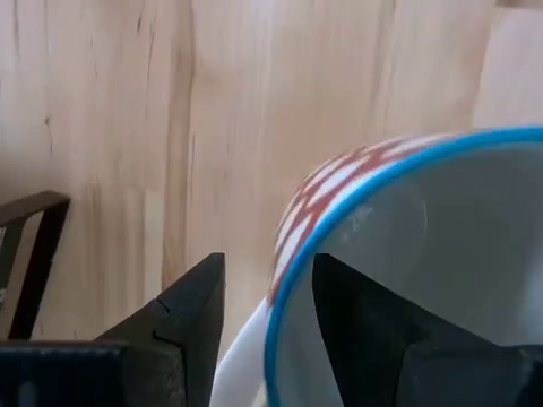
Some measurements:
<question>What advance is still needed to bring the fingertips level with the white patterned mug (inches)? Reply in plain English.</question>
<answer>In the pointing direction, the distance still to close between the jaws and the white patterned mug is 2.0 inches.</answer>
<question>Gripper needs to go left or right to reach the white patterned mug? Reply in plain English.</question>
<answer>For alignment with the white patterned mug, the direction of travel is right.</answer>
